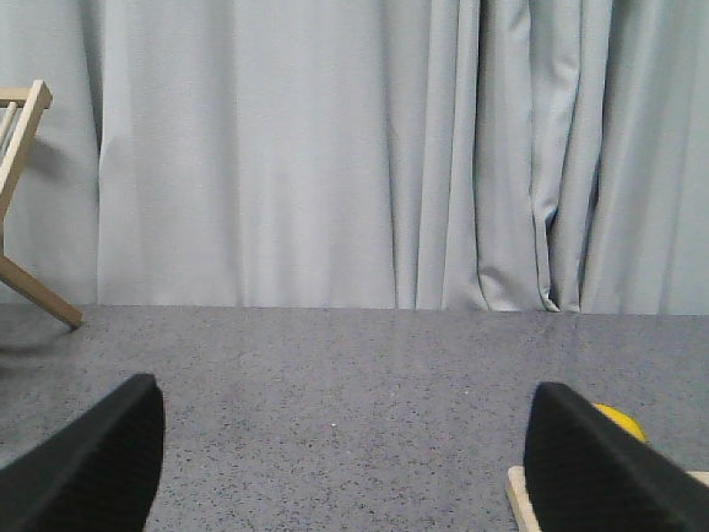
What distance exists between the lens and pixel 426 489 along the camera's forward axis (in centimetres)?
46.3

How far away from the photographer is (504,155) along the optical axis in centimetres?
69.7

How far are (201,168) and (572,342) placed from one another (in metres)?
0.47

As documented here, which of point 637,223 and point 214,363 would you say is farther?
point 637,223

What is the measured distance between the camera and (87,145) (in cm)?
70.8

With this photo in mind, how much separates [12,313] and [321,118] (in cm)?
44.8

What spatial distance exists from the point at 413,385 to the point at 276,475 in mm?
180

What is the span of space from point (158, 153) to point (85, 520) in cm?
67.6

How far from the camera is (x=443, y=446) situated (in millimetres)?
511

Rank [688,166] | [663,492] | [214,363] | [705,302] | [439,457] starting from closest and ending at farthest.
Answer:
[663,492] < [439,457] < [214,363] < [688,166] < [705,302]

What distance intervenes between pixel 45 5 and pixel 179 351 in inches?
15.82

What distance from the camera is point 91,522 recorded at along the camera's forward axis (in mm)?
84

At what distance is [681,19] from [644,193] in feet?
0.65

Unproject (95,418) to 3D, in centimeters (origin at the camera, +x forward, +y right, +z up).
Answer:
(9.3, -3.9, -2.3)

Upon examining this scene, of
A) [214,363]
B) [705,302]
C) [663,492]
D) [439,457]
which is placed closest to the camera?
[663,492]

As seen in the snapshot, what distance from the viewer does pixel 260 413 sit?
553 millimetres

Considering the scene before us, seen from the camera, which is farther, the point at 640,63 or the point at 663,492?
the point at 640,63

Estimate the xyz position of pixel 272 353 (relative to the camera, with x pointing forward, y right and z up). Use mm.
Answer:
(660, -89, -95)

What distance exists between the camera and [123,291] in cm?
77.0

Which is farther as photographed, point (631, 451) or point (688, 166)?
point (688, 166)

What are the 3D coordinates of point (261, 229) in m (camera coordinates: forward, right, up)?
(0.749, -0.115, 0.045)

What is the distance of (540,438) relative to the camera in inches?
4.33

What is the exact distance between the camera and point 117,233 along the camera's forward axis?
29.04 inches
